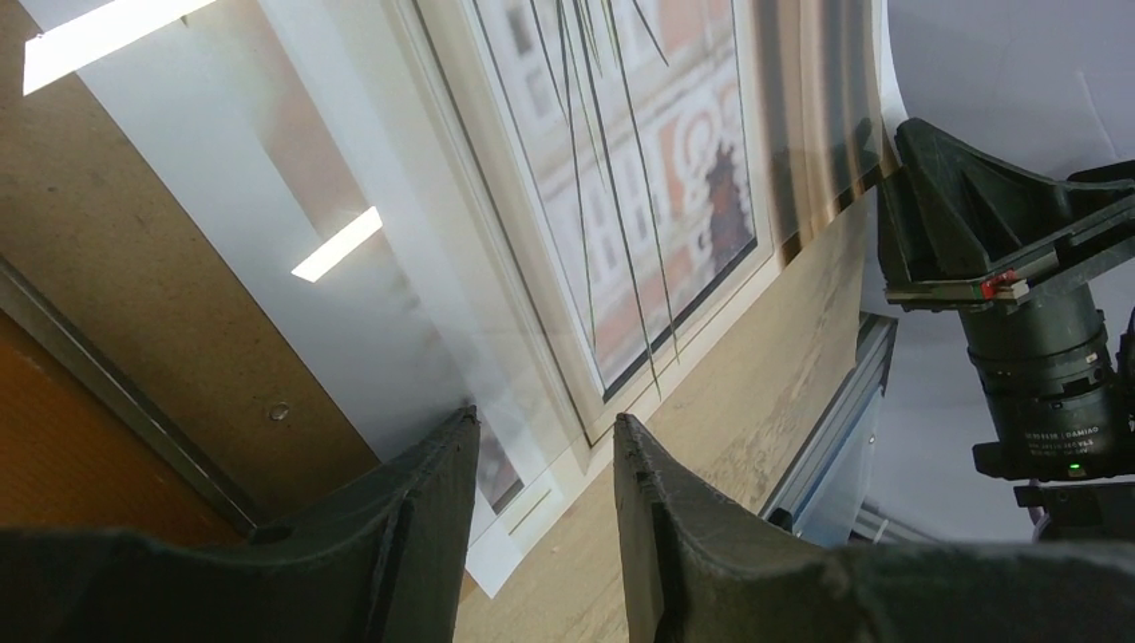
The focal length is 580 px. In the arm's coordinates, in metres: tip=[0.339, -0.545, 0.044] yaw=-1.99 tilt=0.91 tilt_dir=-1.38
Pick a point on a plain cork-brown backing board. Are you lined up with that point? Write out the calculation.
Plain cork-brown backing board: at (105, 244)
Where the gripper would land if lowered straight down: (498, 396)
Offset right in the picture ≈ -0.076 m
Offset up in the picture ≈ 0.056 m
Picture right, in the arm's axes = (cos(yaw), sin(yaw)) = (cos(-1.99), sin(-1.99)) = (-0.407, -0.913)
Picture up, in the arm's axes = (-sin(yaw), cos(yaw)) = (0.913, -0.407)
Move = offset right * picture right + offset up * picture up = -0.076 * (-0.407, -0.913) + 0.056 * (0.913, -0.407) = (0.082, 0.047) m
Target = tip + move = (0.339, -0.545) + (0.082, 0.047) = (0.421, -0.498) m
Distance to move = sqrt(0.082^2 + 0.047^2) = 0.095 m
Lined up (within 0.02 m)? 0.095 >= 0.02, so no
